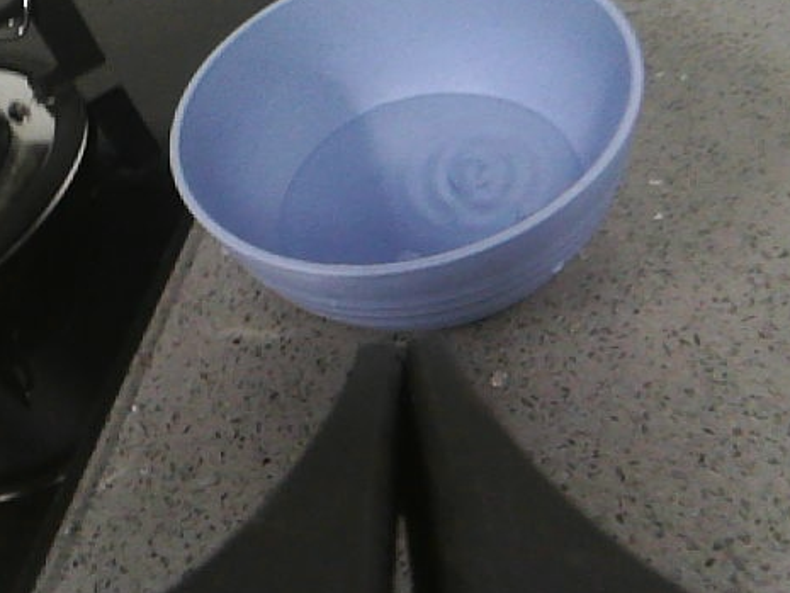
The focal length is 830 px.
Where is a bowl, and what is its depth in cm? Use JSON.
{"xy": [403, 143], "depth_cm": 32.8}
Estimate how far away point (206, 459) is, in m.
0.266
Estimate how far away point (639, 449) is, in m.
0.241
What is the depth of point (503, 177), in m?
0.311
